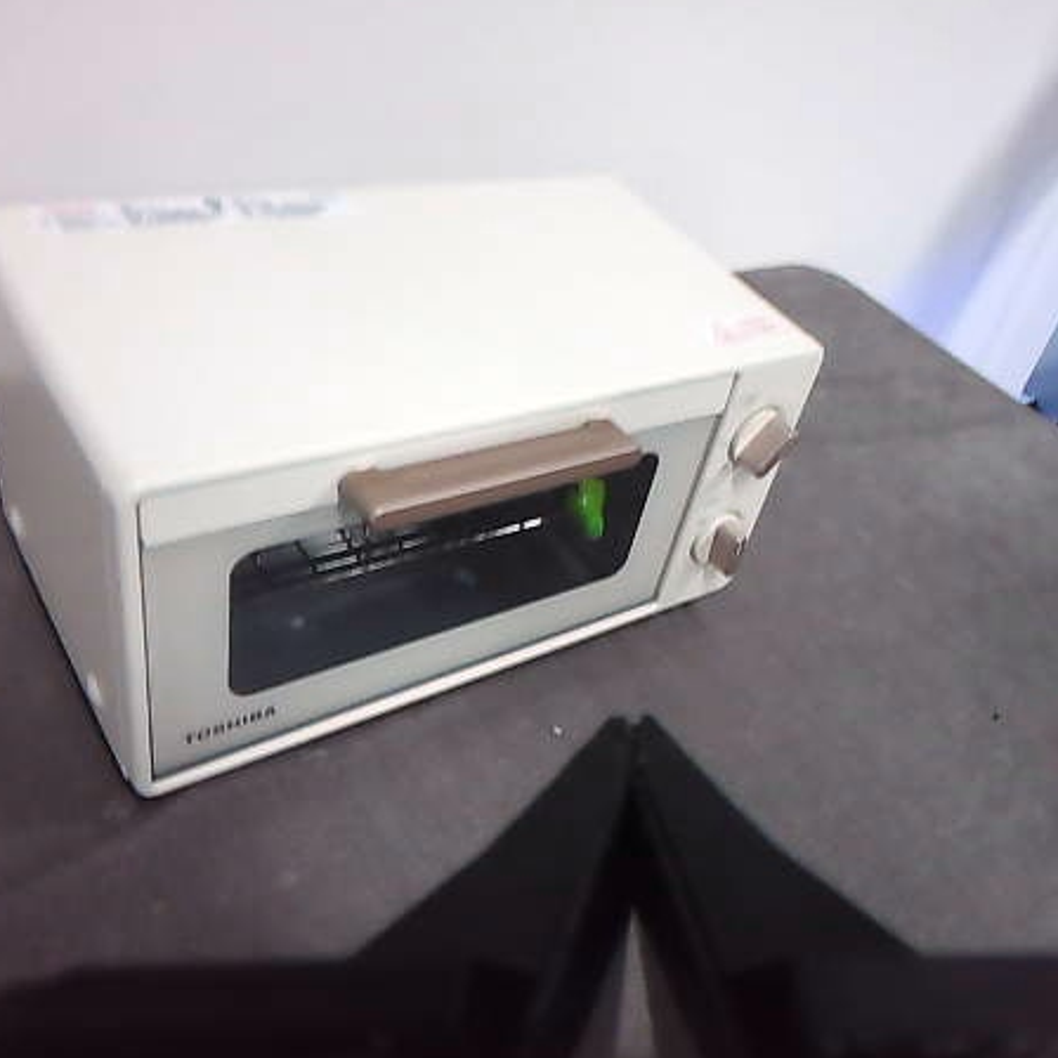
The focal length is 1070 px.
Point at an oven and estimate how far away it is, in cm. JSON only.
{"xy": [402, 421], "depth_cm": 43.0}
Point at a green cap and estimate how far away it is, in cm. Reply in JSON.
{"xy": [596, 506], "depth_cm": 55.8}
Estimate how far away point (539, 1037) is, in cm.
7.4
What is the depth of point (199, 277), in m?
0.473
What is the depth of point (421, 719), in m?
0.580
